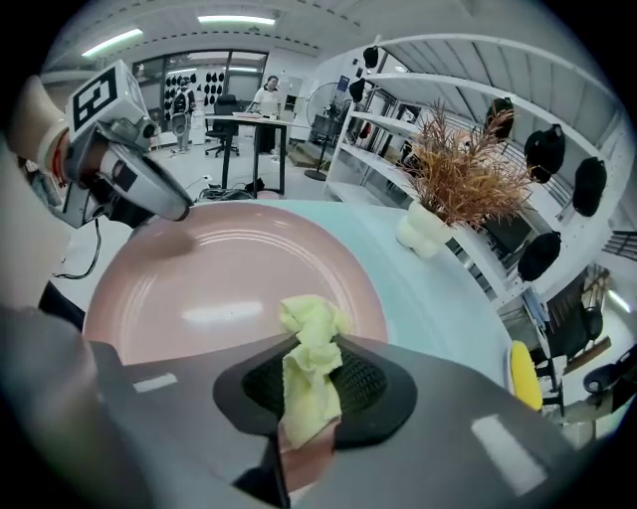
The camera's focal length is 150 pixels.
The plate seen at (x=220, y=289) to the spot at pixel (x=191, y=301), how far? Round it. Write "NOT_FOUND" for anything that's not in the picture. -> 0.03 m.
